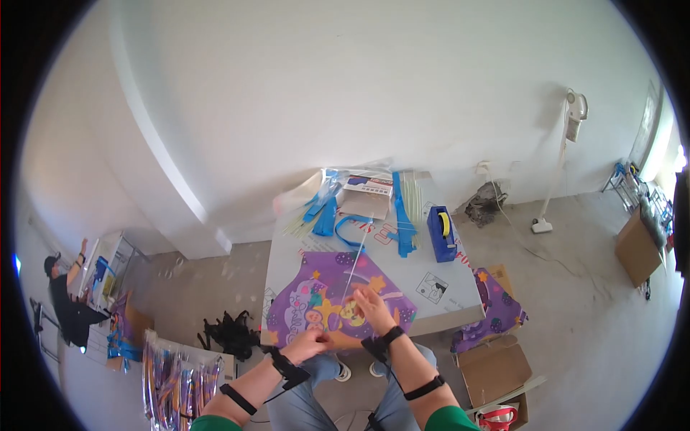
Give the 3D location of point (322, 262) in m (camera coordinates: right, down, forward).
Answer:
(-0.110, 0.152, 0.804)

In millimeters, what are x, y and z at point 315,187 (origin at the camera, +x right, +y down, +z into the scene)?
(-175, -161, 1031)

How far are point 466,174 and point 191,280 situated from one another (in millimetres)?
1966

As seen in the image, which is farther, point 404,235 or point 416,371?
point 404,235

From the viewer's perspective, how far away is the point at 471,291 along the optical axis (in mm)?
668

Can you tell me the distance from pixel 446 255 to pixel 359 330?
397 mm

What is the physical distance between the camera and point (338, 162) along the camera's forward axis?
1.035m

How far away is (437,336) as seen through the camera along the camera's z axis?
0.964 metres

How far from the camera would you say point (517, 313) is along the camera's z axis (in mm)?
817

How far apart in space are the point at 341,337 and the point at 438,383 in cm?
37.3

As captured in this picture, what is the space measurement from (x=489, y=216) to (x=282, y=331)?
146.6 centimetres

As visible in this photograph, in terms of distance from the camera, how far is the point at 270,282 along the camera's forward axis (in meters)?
0.778

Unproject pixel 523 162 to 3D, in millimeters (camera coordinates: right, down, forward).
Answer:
(1085, -373, 1059)

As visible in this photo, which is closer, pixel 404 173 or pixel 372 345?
pixel 372 345

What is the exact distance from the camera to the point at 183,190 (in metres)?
0.959

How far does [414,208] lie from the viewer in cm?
93.6

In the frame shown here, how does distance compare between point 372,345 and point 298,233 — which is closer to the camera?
point 372,345

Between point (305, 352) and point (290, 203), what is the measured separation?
707 millimetres

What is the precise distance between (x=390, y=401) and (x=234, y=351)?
0.936 meters

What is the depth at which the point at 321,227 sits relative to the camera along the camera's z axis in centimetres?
89.1

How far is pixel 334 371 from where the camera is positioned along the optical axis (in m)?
0.789

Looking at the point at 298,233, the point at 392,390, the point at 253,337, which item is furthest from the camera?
the point at 253,337

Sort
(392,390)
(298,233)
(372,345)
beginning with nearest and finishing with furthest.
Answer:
(372,345)
(392,390)
(298,233)
